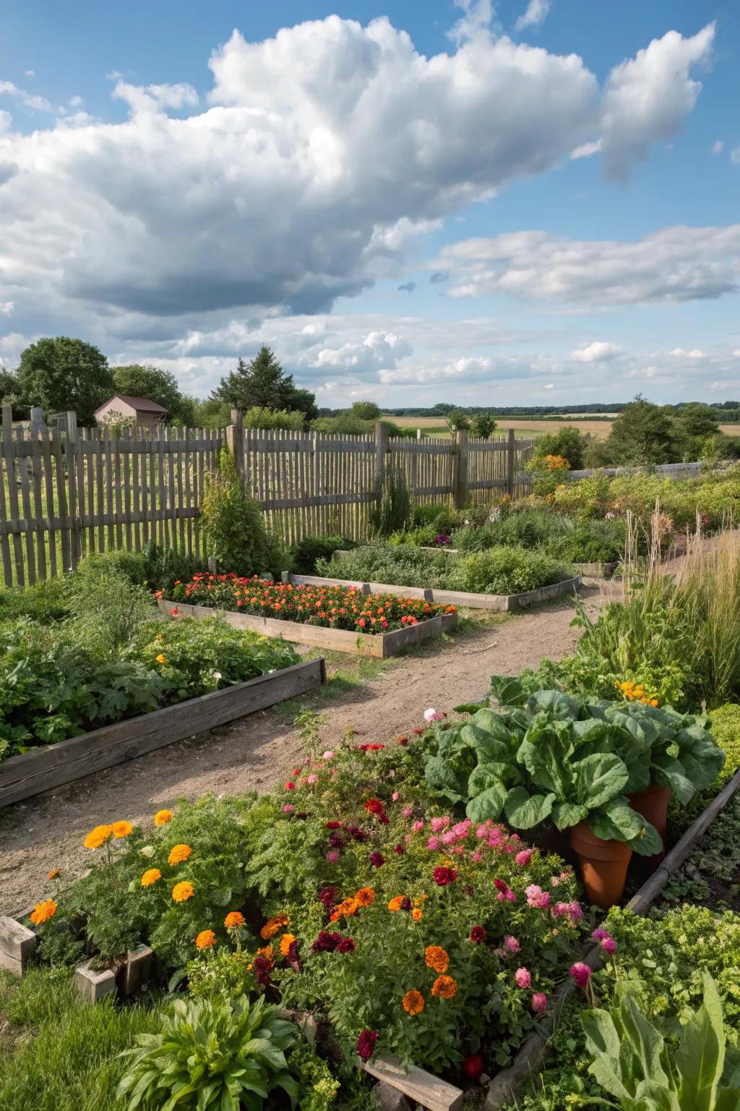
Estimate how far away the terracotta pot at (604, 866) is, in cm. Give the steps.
Opposite edges: (582, 823), (608, 909)
Physical size ≈ 34.9 cm
Size in pixels = √((608 - 582)² + (909 - 823)²) = 90 px
Focal length ≈ 720 px
Depth = focal length × physical size / size in pixels = 720 × 34.9 / 90 = 279.2 cm
